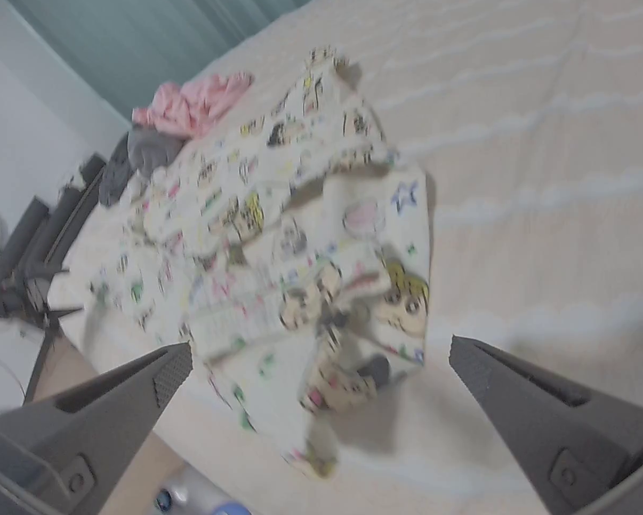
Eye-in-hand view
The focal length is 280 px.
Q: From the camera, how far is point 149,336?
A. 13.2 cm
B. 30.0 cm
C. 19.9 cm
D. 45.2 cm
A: B. 30.0 cm
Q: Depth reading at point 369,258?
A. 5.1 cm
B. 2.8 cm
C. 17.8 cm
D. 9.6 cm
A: C. 17.8 cm
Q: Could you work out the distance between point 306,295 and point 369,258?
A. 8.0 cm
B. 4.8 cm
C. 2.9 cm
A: B. 4.8 cm
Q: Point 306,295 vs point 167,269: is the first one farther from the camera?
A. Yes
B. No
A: B. No
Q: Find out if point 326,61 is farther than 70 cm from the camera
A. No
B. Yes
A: A. No
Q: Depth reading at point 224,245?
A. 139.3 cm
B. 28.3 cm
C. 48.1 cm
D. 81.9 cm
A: B. 28.3 cm
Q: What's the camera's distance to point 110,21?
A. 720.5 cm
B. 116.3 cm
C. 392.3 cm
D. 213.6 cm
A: B. 116.3 cm
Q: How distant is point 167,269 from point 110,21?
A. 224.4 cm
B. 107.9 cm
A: A. 224.4 cm
